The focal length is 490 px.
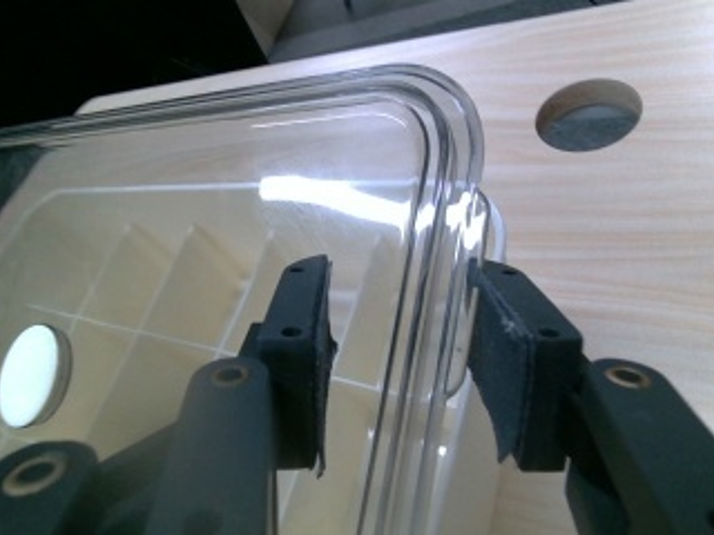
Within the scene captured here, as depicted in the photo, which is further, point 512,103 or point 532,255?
point 512,103

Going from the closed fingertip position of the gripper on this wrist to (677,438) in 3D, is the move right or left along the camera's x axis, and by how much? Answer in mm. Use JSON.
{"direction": "right", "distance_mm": 30}

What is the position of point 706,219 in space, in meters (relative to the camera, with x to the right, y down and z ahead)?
(0.143, -0.020, 0.197)

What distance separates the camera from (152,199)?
0.23 m

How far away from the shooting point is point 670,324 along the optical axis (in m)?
0.18

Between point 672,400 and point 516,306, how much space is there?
0.03m

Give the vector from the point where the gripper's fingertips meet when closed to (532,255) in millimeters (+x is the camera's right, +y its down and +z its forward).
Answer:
(72, -12, 110)

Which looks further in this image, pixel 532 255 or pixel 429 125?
pixel 532 255

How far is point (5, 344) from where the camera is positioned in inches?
10.58

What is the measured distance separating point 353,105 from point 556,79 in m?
0.18

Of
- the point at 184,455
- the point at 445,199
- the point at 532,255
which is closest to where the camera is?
the point at 184,455

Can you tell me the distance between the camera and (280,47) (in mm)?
1789

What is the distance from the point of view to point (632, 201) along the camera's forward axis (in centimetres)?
21.4

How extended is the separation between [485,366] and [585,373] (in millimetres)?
18

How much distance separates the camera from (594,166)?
0.23m

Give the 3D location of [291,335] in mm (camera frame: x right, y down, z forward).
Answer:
(-10, 11, 76)

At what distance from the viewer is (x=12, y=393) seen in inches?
9.85

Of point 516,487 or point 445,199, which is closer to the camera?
point 445,199

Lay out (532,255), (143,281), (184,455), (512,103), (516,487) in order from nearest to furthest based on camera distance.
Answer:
(184,455), (516,487), (532,255), (143,281), (512,103)

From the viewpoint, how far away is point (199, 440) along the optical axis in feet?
0.19

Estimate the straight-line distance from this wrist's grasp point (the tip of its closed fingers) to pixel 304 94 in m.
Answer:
0.08

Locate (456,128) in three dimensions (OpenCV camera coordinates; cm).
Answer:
(2.3, -3.2, 11.1)

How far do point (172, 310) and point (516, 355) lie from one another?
0.19 metres

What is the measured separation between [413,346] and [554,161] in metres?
0.19

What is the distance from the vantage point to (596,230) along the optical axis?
21.5cm

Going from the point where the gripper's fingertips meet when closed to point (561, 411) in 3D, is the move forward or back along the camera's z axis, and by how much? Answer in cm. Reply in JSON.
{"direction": "back", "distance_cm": 3.9}

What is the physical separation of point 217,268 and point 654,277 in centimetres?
18.7
